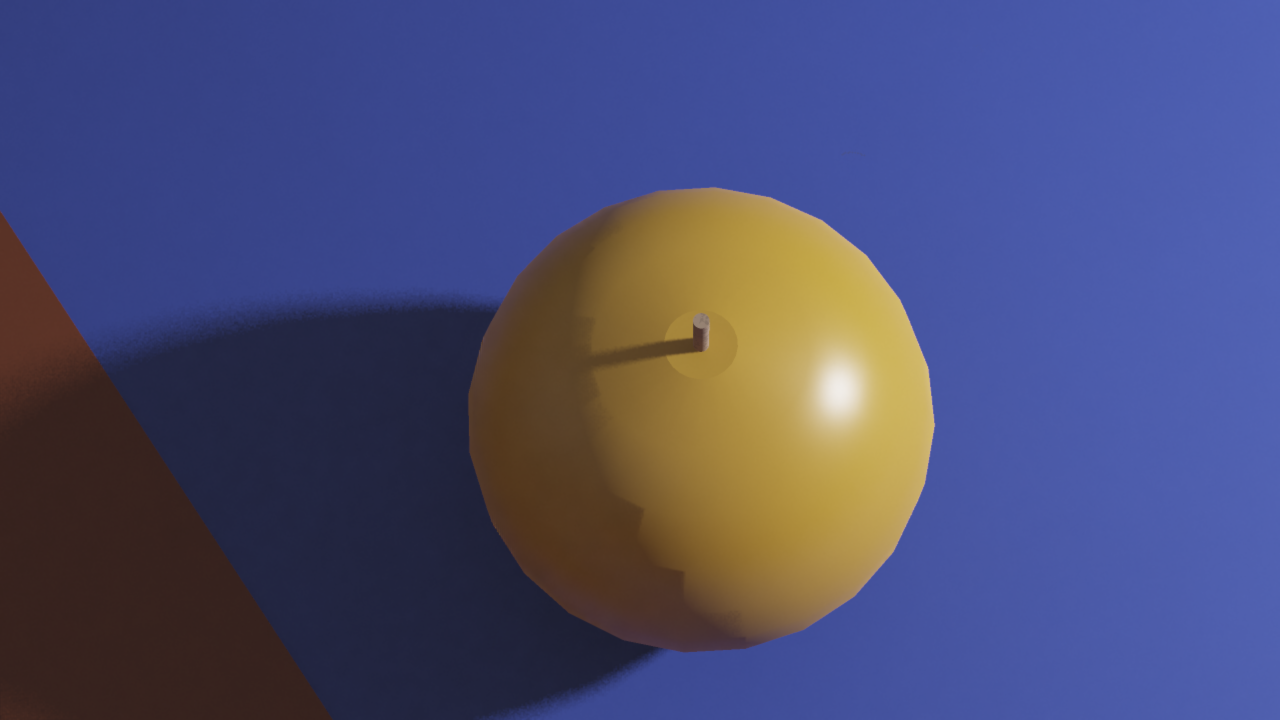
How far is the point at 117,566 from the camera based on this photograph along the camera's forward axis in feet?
1.221

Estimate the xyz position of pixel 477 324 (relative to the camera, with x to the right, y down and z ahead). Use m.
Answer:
(-0.032, -0.007, 0.388)

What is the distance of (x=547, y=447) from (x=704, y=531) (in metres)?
0.029

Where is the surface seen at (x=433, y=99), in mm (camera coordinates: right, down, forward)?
(-43, -54, 405)

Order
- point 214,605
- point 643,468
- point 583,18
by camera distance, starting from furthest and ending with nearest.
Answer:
1. point 583,18
2. point 214,605
3. point 643,468

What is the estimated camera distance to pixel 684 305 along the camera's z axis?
1.012 ft

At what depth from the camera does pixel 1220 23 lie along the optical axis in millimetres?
407

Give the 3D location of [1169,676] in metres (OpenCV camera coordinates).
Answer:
(0.098, 0.059, 0.360)

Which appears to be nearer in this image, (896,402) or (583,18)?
(896,402)

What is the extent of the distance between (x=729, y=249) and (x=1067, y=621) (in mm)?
106

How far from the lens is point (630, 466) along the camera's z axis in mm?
304

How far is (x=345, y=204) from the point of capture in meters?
0.398

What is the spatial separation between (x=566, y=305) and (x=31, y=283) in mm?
136

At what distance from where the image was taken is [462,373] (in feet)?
1.261

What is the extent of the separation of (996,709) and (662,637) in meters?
0.074

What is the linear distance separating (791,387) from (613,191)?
0.104 meters

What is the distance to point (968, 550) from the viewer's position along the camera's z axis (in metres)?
0.369

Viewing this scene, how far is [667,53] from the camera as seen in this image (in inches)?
16.05

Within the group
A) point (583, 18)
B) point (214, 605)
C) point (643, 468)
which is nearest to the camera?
point (643, 468)

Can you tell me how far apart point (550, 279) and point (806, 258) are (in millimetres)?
42

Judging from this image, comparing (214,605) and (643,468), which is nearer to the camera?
(643,468)

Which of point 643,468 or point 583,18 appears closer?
point 643,468

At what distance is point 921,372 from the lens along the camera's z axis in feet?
1.071
